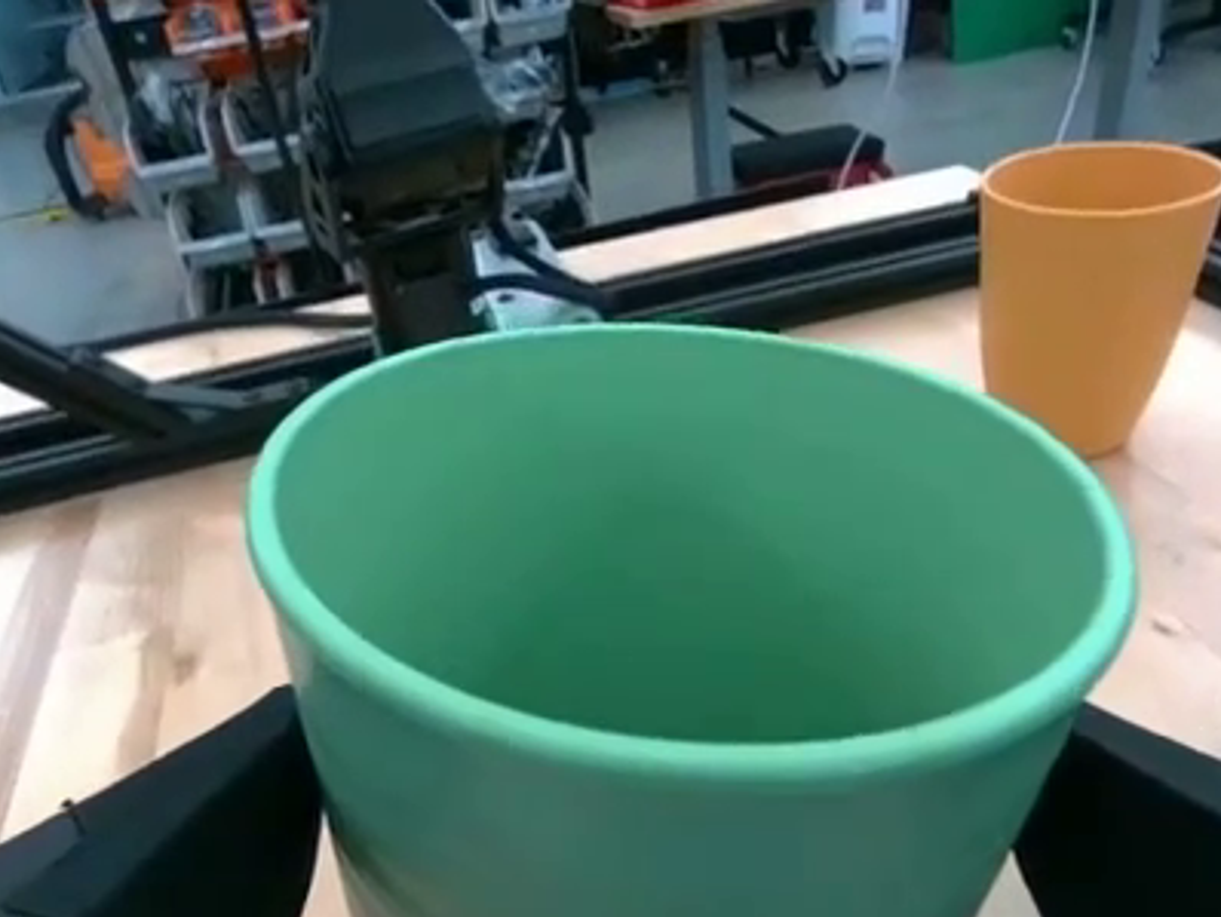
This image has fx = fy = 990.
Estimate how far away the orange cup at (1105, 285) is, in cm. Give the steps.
True size ~ 8.0 cm
Endpoints: (981, 230), (1185, 321)
Size in the image = sqrt((1185 - 981)**2 + (321 - 230)**2) = 223 px
Distance from the camera = focal length * true size / size in the image = 990 * 8.0 / 223 = 35.5 cm
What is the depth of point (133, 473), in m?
0.48
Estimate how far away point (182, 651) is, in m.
0.37
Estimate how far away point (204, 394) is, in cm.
48.3
